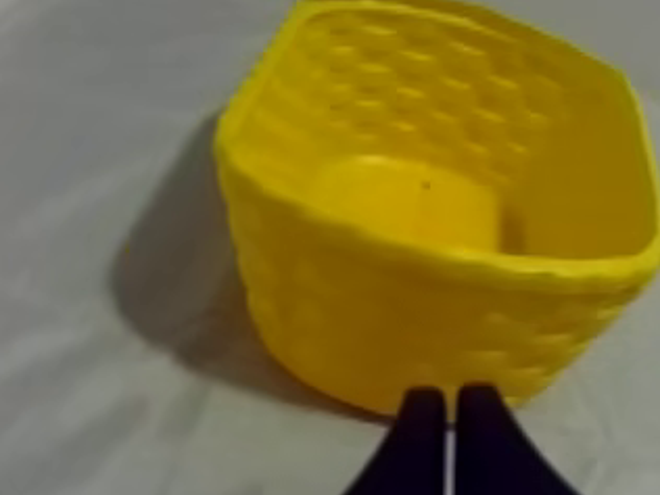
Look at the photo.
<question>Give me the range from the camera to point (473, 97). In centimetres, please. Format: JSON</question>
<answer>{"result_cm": 48.5}</answer>
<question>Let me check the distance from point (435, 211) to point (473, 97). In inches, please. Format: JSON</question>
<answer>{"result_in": 2.9}</answer>
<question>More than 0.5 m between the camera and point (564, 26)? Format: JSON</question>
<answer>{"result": true}</answer>
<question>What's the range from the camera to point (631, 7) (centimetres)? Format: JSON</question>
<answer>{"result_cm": 63.3}</answer>
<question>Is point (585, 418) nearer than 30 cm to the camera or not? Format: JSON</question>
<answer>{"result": false}</answer>
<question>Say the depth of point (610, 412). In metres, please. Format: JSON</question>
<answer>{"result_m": 0.384}</answer>
